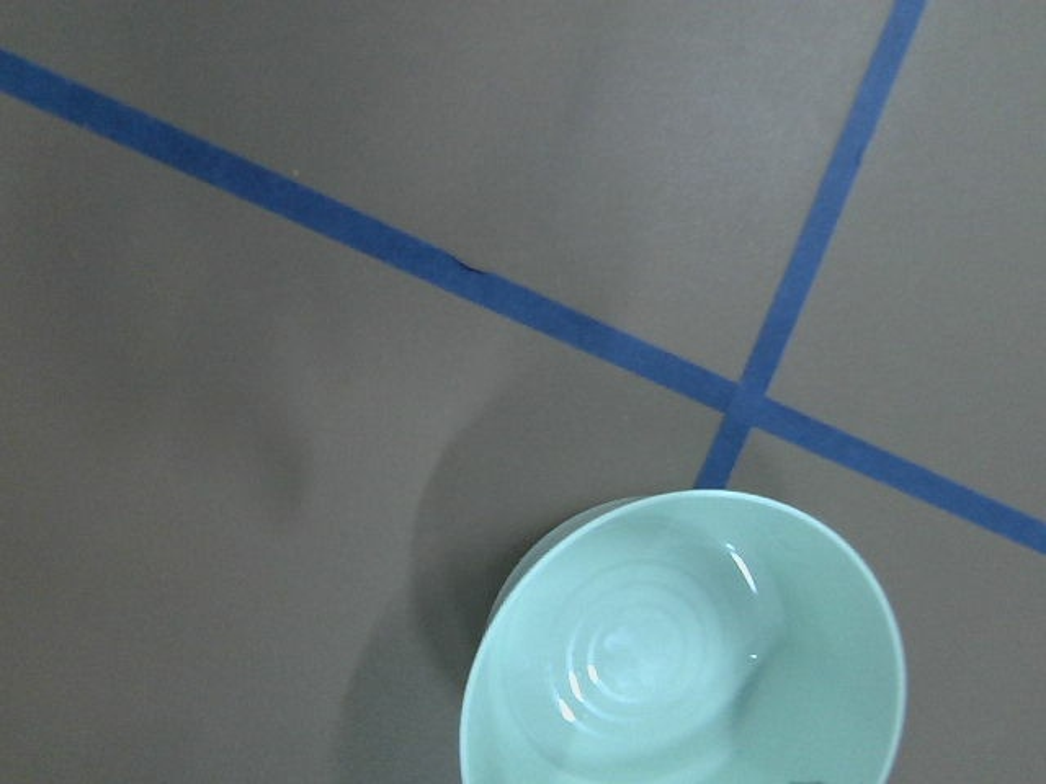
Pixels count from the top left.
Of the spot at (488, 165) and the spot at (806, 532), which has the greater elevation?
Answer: The spot at (806, 532).
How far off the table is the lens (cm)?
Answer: About 21.8 cm.
